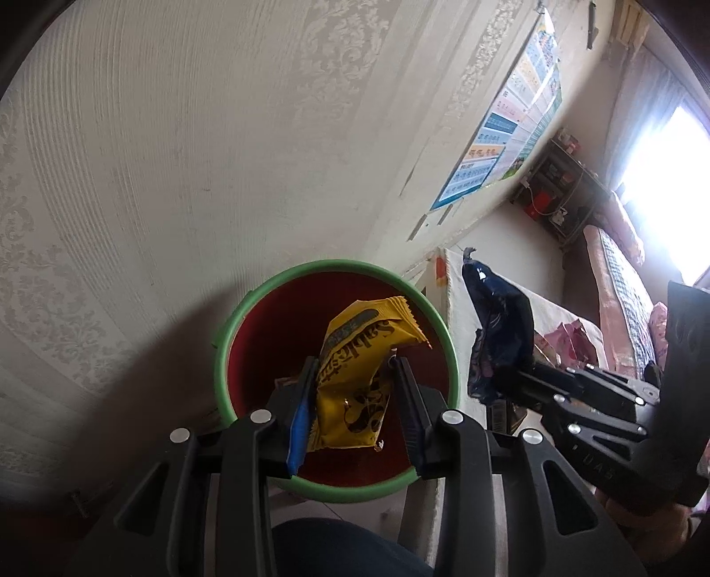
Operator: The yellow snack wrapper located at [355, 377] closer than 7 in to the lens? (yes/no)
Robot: Yes.
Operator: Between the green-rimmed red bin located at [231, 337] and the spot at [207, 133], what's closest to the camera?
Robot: spot at [207, 133]
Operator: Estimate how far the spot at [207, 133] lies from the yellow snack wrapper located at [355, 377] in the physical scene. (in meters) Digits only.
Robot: 0.17
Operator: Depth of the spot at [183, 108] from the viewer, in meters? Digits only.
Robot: 0.10
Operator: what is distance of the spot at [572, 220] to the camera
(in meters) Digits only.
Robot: 1.78
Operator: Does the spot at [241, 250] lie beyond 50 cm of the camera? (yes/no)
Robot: No.
